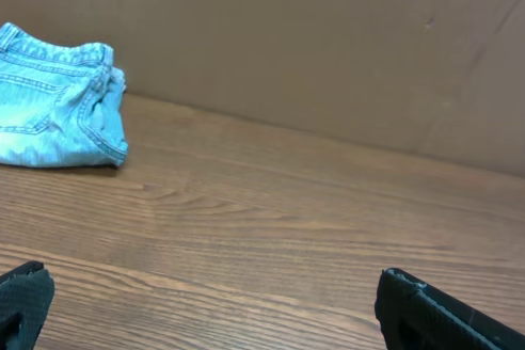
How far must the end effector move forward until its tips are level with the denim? 34.8 cm
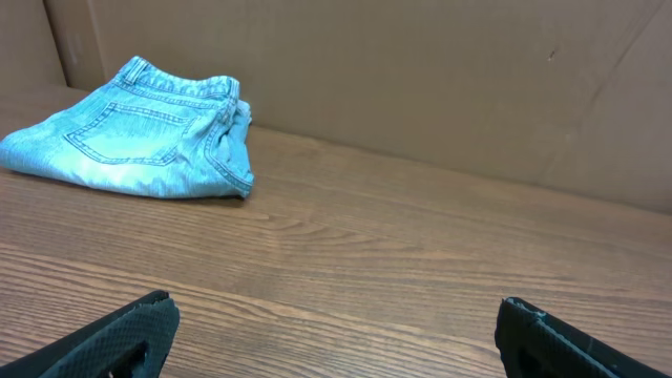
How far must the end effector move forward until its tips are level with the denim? 35.1 cm
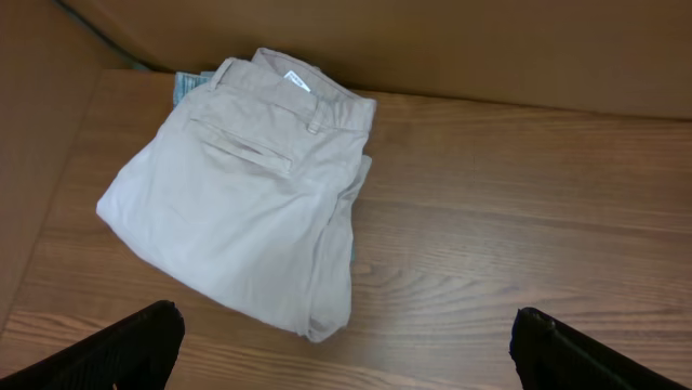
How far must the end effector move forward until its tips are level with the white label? 39.3 cm
